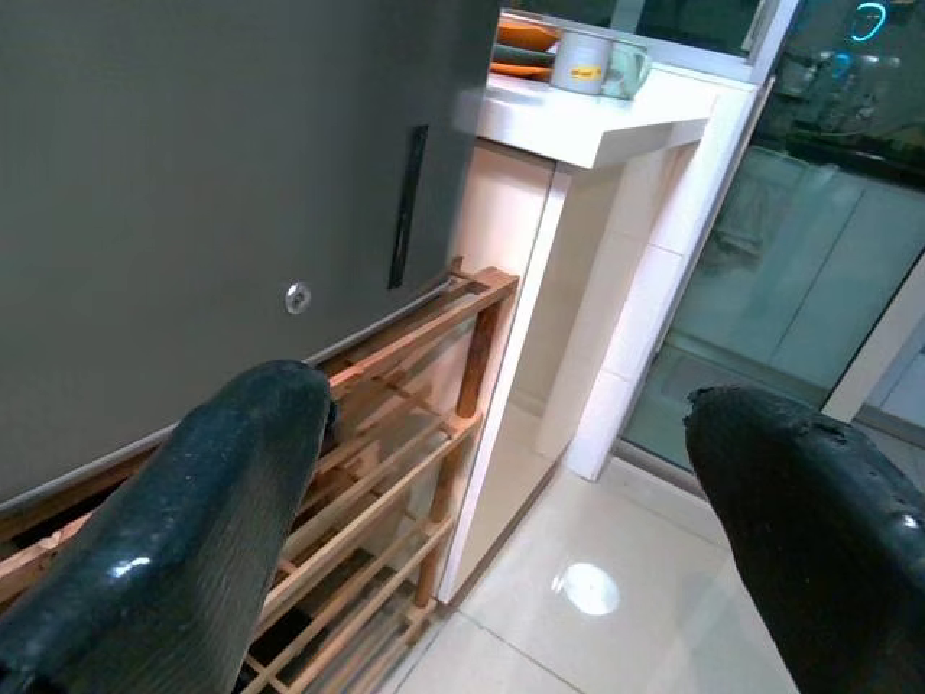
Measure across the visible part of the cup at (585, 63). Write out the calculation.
Physical span: about 7.4 cm
Edges: (557, 56), (606, 68)
Span in pixels = sqrt((606 - 557)^2 + (68 - 56)^2) = 50 px
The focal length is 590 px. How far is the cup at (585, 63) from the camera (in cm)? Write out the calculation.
Distance = focal length * physical span / span in pixels = 590 * 7.4 / 50 = 87.3 cm
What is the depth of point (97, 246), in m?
0.23
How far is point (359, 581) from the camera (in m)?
0.68
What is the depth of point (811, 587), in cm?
7.0
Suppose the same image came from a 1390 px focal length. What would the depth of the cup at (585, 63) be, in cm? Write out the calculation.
Distance = focal length * physical span / span in pixels = 1390 * 7.4 / 50 = 205.7 cm
